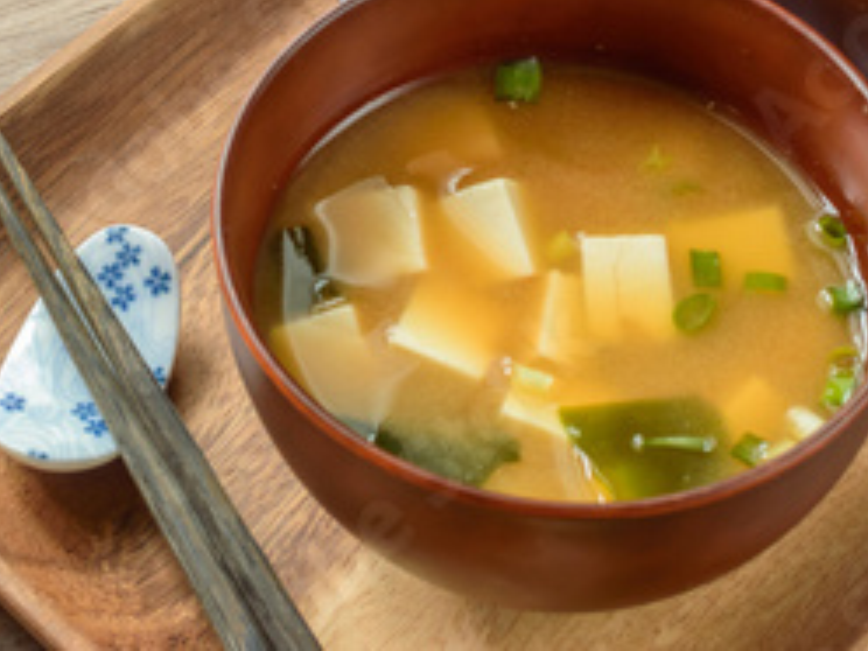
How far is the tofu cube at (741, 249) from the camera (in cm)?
78.4
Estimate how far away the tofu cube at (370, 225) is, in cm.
78.3
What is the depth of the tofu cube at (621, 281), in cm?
77.4
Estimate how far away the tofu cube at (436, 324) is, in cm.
77.0
